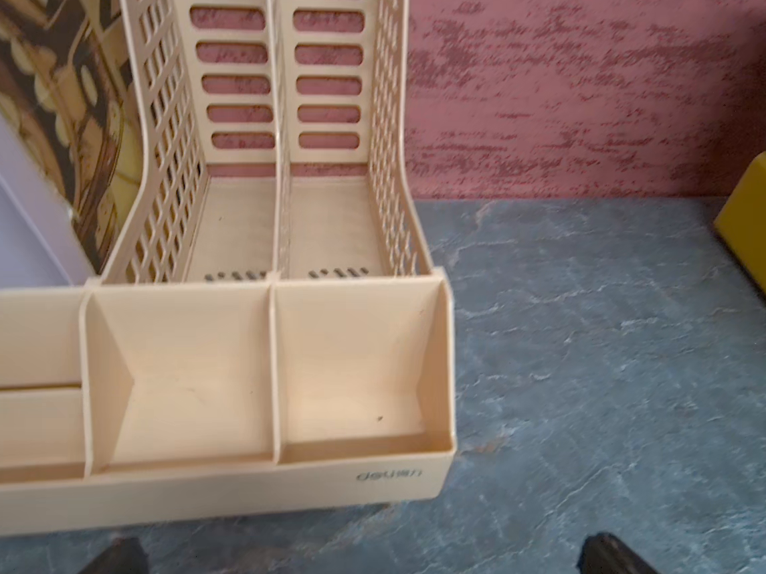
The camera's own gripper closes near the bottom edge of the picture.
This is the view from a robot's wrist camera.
Distance from the claw tips to the beige file organizer near [169, 390] is estimated at 18 centimetres.
